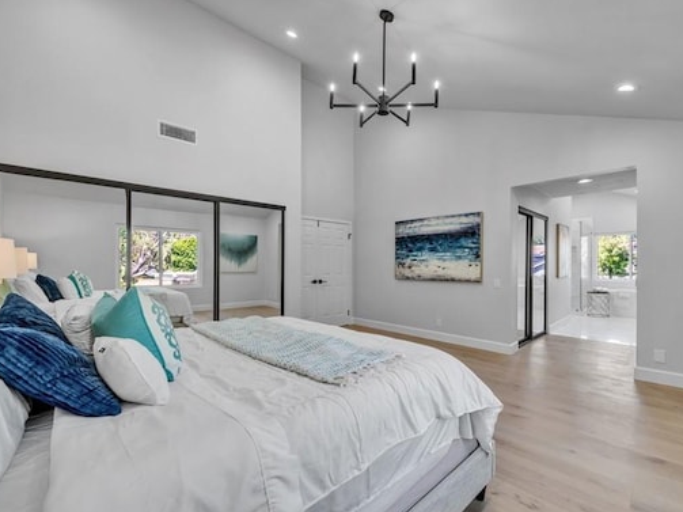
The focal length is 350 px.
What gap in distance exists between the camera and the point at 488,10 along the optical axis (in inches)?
99.8

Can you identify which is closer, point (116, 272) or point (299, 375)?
point (299, 375)

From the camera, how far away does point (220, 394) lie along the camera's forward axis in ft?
4.30

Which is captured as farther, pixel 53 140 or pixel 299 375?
pixel 53 140

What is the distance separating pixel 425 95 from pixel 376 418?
4.38 metres

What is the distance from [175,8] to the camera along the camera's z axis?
12.7ft

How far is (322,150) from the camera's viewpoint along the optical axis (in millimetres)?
5947

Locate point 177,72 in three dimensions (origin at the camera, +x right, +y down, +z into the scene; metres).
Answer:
(-1.76, -1.97, 3.85)

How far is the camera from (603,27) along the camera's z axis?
2235 millimetres

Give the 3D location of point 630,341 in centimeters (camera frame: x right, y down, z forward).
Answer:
(434, 129, 507)

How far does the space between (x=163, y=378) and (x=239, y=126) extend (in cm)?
370

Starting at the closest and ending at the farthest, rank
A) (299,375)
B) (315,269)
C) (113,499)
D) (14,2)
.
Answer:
(113,499) → (299,375) → (14,2) → (315,269)

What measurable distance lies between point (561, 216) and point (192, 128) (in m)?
6.15

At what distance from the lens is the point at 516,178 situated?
175 inches

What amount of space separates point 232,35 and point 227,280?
2.94 m

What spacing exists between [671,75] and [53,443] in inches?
155

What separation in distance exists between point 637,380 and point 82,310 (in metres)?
4.72

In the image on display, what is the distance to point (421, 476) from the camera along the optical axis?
4.64ft

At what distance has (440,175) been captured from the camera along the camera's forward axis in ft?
17.2

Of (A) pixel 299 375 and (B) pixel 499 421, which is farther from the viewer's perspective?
(B) pixel 499 421

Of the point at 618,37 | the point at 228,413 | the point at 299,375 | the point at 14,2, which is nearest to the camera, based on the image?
the point at 228,413

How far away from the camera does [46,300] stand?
8.01 ft

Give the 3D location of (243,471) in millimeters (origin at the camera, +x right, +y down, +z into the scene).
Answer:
(-257, 574, 925)
